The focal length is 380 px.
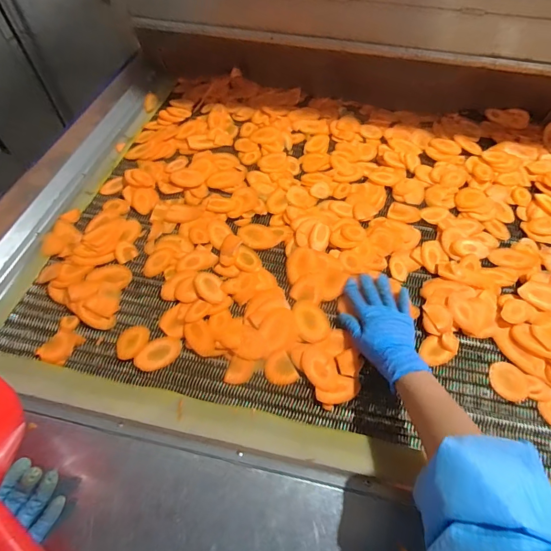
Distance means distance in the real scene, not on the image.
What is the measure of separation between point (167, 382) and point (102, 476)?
146mm

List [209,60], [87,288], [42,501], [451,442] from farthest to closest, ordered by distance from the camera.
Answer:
[209,60]
[87,288]
[42,501]
[451,442]

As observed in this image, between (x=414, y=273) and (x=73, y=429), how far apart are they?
1.882ft

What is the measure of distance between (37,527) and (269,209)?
0.581 meters

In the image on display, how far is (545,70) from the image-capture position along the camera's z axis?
759mm

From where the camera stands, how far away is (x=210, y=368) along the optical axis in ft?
1.957

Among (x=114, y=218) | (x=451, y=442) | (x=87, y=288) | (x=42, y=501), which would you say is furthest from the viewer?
(x=114, y=218)

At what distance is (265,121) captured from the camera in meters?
0.916

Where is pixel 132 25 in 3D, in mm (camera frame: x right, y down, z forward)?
(-339, -594, 903)

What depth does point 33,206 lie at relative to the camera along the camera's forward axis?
0.729 metres

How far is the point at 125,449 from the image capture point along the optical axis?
0.491 metres

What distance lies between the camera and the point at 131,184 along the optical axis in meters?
0.784

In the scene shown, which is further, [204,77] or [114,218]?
[204,77]

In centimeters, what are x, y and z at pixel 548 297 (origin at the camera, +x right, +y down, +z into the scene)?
(45.4, 3.6, 62.0)

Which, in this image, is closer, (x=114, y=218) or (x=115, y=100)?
(x=114, y=218)

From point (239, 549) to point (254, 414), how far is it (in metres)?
0.152

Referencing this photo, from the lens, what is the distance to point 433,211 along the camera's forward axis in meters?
0.748

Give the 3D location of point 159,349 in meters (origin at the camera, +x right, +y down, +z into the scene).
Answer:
(-0.182, 0.116, 0.615)

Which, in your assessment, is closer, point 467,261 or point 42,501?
point 42,501

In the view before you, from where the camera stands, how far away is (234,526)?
1.467 ft

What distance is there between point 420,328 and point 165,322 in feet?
1.372

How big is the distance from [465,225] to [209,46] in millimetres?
792

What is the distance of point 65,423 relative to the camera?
1.663ft
